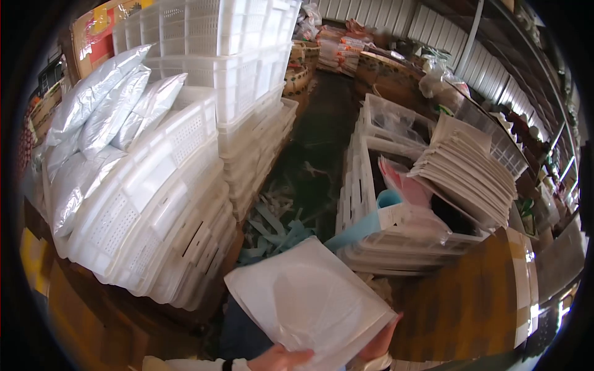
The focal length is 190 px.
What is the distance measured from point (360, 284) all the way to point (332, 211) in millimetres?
737

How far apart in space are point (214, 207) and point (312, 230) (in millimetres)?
568

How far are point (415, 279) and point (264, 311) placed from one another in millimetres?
594

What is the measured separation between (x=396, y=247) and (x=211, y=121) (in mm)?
585

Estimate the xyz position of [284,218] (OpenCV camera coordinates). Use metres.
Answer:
(-0.102, 0.155, 0.997)

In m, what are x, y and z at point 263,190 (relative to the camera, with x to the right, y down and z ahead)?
(-0.239, 0.008, 1.120)

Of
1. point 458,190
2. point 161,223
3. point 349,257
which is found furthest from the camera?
point 349,257

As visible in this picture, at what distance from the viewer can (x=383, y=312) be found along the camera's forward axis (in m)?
0.27

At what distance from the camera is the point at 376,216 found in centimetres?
42.3

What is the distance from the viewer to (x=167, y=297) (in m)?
0.32

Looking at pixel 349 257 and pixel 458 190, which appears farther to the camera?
pixel 349 257

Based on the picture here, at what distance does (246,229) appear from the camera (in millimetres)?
922

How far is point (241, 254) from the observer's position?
2.684 feet

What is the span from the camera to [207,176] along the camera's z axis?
41.0 cm

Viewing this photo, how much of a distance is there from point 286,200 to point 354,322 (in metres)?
0.87

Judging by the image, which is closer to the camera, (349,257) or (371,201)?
(371,201)

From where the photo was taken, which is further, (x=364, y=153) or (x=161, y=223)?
(x=364, y=153)

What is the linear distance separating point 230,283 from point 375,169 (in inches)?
21.24

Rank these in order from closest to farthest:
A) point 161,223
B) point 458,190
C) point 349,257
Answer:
point 161,223
point 458,190
point 349,257

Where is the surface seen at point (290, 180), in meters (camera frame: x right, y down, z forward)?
(-0.085, -0.059, 1.212)

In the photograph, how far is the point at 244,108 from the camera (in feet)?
1.52

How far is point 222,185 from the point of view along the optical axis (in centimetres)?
52.3

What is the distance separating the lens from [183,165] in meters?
0.31
